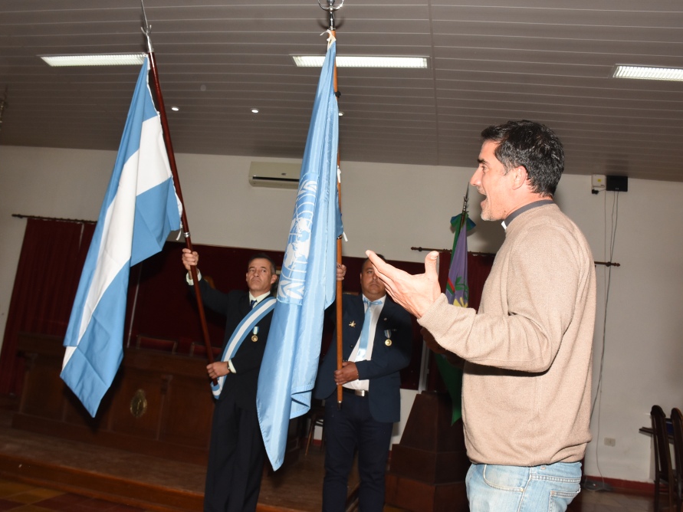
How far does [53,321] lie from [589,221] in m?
6.42

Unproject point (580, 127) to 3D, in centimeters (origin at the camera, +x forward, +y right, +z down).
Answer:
(508, 210, -113)

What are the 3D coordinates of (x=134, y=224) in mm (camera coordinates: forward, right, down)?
(3027, -1085, -167)

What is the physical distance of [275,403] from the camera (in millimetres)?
2164

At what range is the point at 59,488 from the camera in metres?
3.95

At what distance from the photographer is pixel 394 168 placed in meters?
6.70

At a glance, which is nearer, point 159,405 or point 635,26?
point 635,26

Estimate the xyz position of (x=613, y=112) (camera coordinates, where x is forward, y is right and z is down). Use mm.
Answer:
(4751, 2235, -1181)

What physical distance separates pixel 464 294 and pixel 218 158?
363 cm

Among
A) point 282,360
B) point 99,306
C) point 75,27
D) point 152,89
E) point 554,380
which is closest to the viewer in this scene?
point 554,380

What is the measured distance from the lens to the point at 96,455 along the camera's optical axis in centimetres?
441

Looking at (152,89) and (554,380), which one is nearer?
(554,380)

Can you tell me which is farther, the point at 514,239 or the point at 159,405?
the point at 159,405

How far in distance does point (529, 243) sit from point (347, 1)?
9.15ft

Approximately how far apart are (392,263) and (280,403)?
14.0 feet

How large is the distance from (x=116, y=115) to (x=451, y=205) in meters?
3.76

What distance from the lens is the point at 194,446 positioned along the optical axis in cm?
453

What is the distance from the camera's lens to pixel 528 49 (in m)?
3.91

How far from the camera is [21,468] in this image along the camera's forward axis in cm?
408

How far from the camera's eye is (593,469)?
5.90 metres

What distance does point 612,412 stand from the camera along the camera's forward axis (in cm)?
598

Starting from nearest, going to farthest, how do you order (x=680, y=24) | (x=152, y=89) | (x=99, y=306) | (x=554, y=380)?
(x=554, y=380) → (x=99, y=306) → (x=680, y=24) → (x=152, y=89)

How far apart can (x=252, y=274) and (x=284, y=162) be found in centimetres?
353
